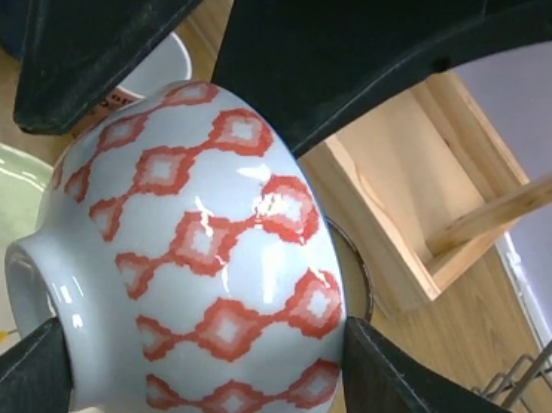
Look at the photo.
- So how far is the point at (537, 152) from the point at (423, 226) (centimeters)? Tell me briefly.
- Roughly 16.6 cm.
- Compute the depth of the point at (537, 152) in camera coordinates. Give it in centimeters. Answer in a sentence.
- It's about 64.3 cm away.
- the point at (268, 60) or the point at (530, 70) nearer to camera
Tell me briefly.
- The point at (268, 60), I think.
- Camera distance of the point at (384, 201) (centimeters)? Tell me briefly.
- Estimated at 56.5 cm.
